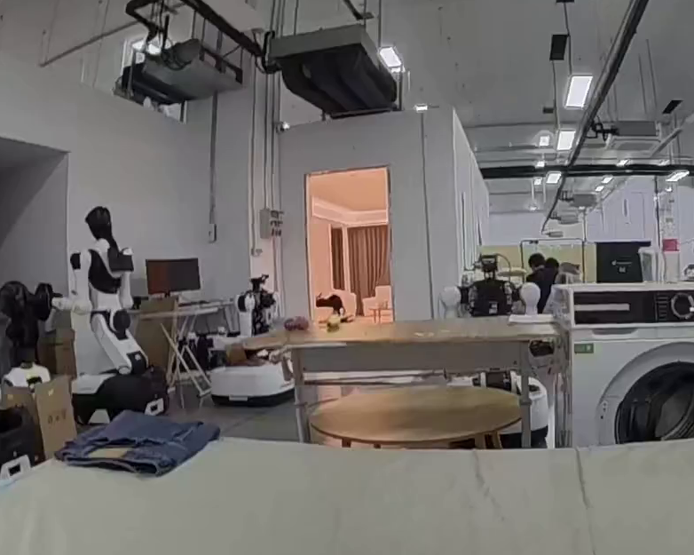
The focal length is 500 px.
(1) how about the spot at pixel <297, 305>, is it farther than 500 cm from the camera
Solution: yes
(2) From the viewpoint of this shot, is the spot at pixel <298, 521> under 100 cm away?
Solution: yes
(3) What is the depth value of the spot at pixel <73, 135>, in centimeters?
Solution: about 460 cm
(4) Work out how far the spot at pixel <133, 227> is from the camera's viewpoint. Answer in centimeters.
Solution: about 534 cm
